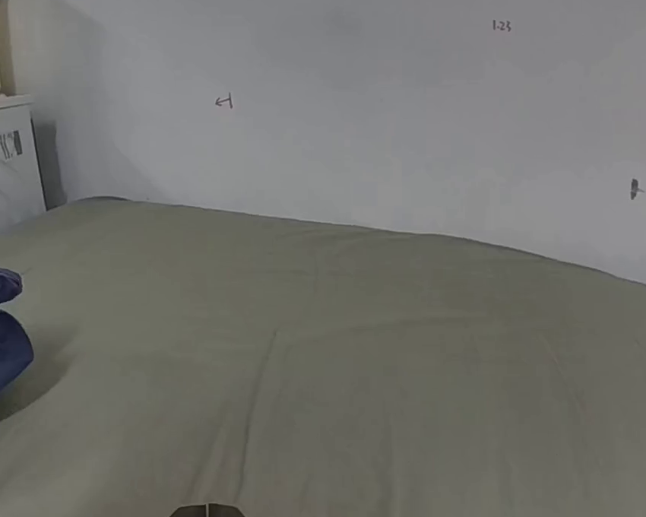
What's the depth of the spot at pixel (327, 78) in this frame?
0.939 metres
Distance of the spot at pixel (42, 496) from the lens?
0.232 metres
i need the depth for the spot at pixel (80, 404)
0.335 metres
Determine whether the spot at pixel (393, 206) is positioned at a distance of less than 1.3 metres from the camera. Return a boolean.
true
